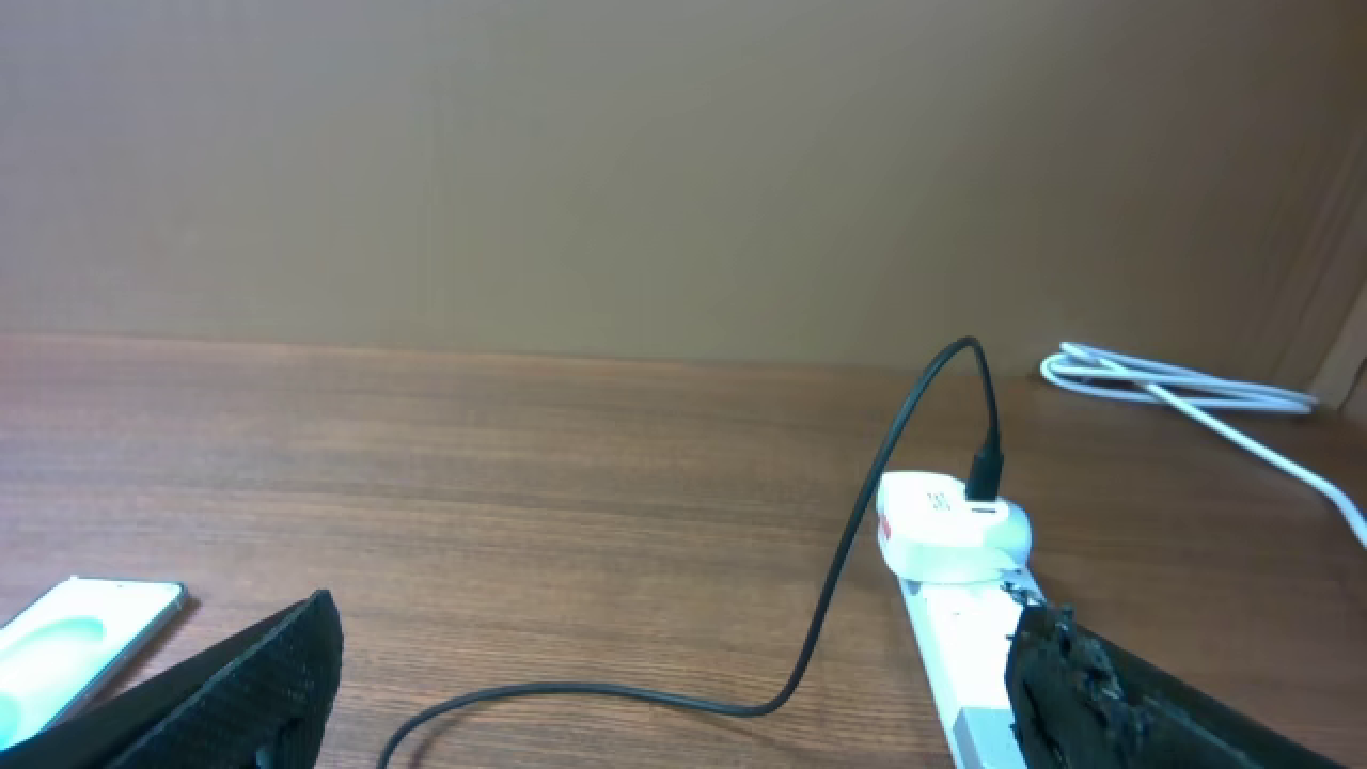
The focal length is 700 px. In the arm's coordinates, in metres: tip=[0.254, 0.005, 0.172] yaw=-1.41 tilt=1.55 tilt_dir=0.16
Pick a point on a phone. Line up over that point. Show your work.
Phone: pixel (73, 639)
Spot straight below the gripper: below the picture
Error right in the picture ≈ -0.272 m
Error up in the picture ≈ 0.163 m
Picture right, in the arm's axes = (cos(yaw), sin(yaw)) = (cos(-1.41), sin(-1.41)) = (0.160, -0.987)
Picture up, in the arm's axes = (-sin(yaw), cos(yaw)) = (0.987, 0.160)
Move = error right · picture right + error up · picture up = -0.272 · (0.160, -0.987) + 0.163 · (0.987, 0.160) = (0.117, 0.295) m
New position = tip + move = (0.254, 0.005) + (0.117, 0.295) = (0.371, 0.300) m
Length of the move = √(0.117² + 0.295²) = 0.317 m
Already lined up (within 0.02 m)? 0.317 ≥ 0.02, so no
